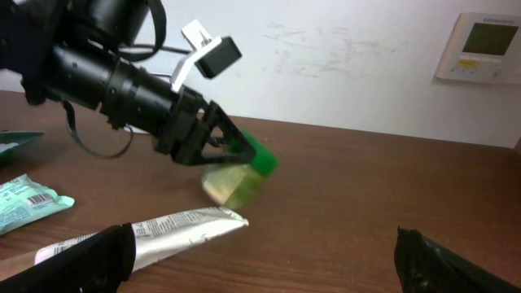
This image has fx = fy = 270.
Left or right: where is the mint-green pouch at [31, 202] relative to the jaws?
left

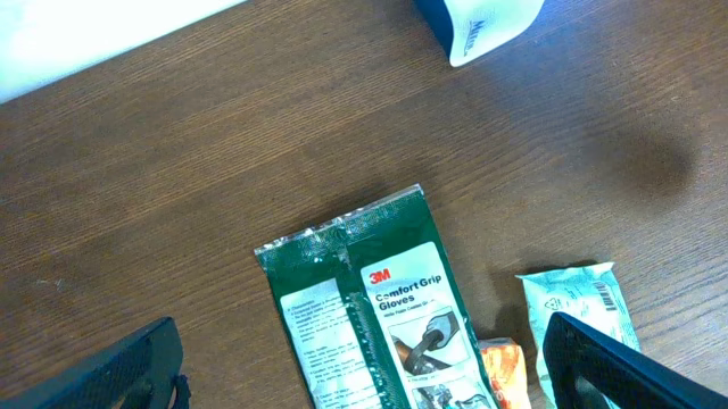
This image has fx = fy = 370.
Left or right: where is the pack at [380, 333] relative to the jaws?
right

